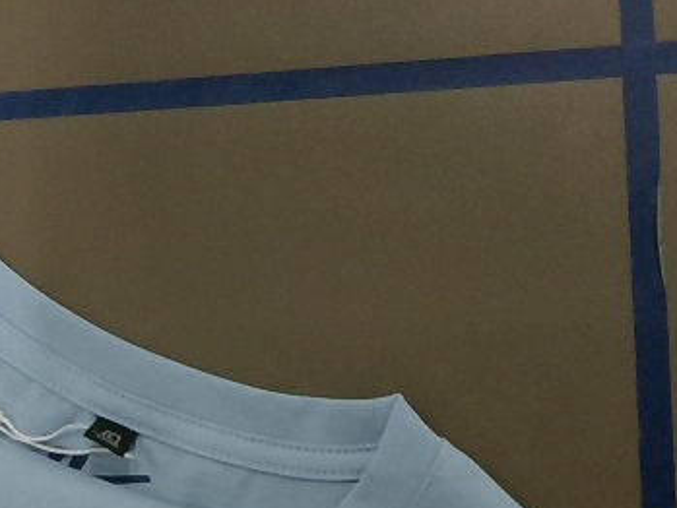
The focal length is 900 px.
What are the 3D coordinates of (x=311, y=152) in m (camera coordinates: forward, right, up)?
(0.287, -0.009, 0.032)

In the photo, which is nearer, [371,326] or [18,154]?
[371,326]

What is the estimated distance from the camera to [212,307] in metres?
0.28

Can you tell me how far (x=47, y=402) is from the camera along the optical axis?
0.29 metres

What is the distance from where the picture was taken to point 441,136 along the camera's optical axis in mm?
283

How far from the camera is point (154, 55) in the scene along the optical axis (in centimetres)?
29.9

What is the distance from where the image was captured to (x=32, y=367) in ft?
0.94

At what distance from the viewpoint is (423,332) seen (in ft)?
0.90

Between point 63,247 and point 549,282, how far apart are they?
0.16 metres

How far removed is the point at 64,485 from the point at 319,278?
103 millimetres

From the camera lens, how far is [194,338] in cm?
28.3

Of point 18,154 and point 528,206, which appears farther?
point 18,154

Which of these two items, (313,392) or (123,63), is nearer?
(313,392)

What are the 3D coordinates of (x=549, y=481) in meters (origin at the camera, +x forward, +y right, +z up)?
(0.264, 0.063, -0.068)

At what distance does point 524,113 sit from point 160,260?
12.4 centimetres

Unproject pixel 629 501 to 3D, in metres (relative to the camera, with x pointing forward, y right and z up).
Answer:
(0.260, 0.085, -0.073)

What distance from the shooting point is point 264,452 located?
0.904 feet

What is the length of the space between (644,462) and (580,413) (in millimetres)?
23

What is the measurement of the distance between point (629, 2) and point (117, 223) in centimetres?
17.5

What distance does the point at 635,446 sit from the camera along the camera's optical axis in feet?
0.86

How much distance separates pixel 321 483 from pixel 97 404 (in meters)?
0.08
